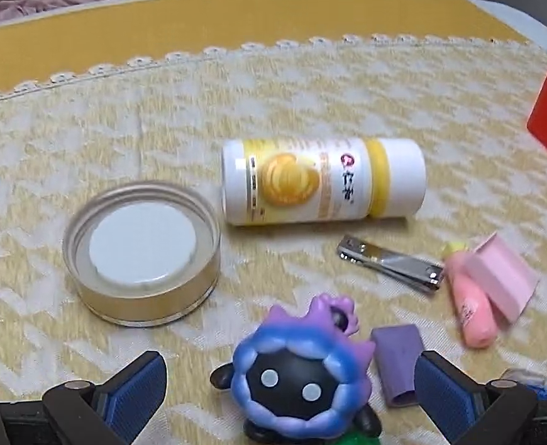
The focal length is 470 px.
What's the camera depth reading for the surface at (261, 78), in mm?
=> 380mm
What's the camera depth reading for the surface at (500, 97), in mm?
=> 405mm
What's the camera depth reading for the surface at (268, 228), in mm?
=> 261mm
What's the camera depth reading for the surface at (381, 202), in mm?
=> 246mm
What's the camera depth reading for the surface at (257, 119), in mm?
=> 337mm
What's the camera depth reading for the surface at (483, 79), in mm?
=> 429mm
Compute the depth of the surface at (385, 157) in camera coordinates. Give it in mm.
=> 242mm
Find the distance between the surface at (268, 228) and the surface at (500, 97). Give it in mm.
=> 291mm
